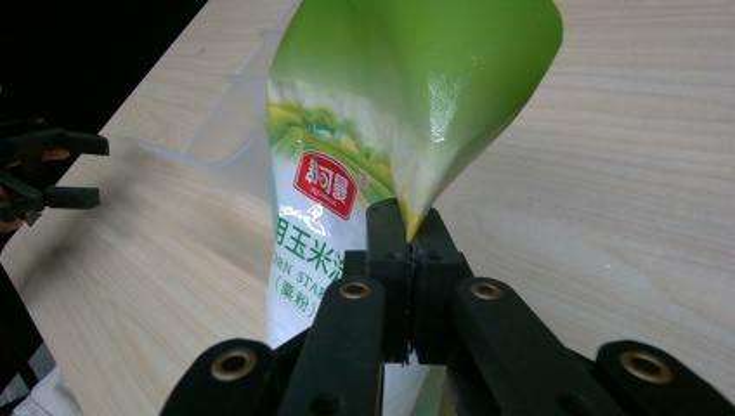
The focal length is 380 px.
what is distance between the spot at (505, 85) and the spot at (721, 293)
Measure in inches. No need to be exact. 6 inches
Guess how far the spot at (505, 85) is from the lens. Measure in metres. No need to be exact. 0.08 metres
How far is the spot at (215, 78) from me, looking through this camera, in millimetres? 467 millimetres
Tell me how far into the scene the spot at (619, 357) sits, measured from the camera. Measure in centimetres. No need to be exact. 6 centimetres
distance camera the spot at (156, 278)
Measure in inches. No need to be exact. 13 inches
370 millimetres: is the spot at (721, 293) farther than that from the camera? no
